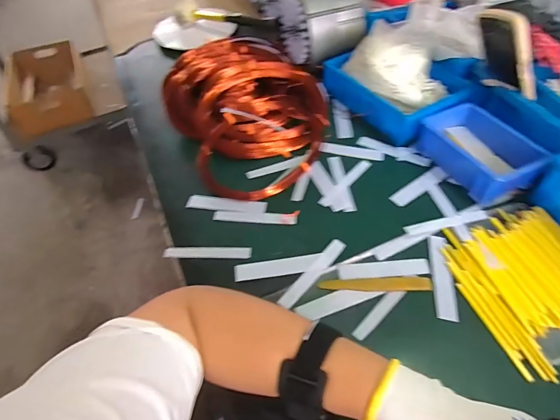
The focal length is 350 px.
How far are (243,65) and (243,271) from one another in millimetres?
381

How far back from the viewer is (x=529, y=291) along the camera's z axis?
40.1 centimetres

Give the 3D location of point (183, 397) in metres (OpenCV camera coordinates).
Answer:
(-0.067, 0.129, 0.240)

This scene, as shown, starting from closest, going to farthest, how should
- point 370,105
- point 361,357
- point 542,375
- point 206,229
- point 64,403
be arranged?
point 64,403 → point 361,357 → point 542,375 → point 206,229 → point 370,105

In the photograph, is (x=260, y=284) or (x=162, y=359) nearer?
(x=162, y=359)

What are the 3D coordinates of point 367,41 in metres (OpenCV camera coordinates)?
(0.138, -0.268, 0.555)

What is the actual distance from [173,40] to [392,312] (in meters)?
0.763

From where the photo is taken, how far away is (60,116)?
5.308ft

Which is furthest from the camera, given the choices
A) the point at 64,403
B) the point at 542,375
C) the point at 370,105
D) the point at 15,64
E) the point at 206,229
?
the point at 15,64

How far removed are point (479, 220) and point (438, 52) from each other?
0.285 metres

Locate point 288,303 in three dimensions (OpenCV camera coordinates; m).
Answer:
(0.009, 0.103, 0.391)

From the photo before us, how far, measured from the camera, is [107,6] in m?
0.938

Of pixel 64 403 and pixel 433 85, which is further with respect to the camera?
pixel 433 85

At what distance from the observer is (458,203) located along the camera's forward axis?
482 millimetres

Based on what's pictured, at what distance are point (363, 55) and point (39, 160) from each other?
1660 millimetres

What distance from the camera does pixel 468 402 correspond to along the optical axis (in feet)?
0.790

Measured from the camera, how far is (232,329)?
29.2cm

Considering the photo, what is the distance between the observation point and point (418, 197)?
0.489 meters

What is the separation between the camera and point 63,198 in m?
1.572

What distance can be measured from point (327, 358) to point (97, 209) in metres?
1.518

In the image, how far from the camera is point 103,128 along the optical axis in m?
1.779

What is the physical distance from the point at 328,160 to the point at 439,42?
259 mm

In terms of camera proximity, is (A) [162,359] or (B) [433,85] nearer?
(A) [162,359]
